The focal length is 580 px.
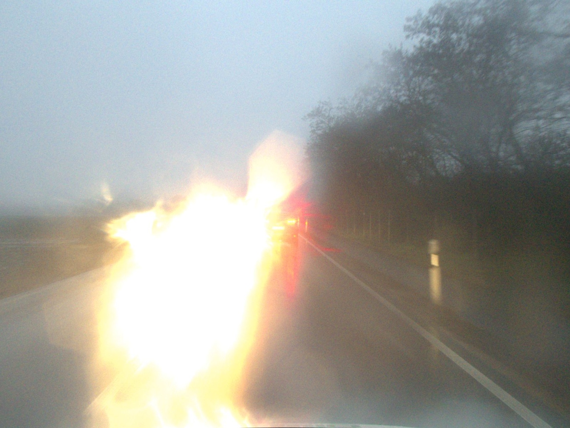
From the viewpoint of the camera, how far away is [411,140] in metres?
26.6

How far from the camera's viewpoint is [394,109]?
1097 inches

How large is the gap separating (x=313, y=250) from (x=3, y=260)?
61.0ft

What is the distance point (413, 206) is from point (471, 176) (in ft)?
36.1

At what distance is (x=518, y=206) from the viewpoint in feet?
72.2

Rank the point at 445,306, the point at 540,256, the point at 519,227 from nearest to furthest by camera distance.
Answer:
the point at 445,306 → the point at 540,256 → the point at 519,227

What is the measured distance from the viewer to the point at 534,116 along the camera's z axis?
59.1 ft

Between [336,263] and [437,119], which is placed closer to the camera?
[336,263]

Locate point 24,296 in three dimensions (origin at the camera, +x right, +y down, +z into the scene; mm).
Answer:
(-5042, 1520, 11126)

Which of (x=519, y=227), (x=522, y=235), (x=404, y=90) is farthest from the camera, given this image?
(x=404, y=90)

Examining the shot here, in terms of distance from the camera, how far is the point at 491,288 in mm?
13993

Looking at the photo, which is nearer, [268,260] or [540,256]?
[540,256]

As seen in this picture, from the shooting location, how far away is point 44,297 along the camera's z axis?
38.1 feet

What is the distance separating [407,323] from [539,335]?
2.02 metres

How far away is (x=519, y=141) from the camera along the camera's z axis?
23.6m

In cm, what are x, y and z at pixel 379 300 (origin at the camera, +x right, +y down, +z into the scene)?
(178, 154, 1082)

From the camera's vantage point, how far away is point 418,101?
77.8 feet

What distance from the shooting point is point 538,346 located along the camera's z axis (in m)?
7.61

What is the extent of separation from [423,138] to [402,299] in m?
12.7

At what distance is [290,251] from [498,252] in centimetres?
816

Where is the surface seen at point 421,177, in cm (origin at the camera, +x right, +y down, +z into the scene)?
(662, -169, 2776)

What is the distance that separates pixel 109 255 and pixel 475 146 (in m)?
15.0
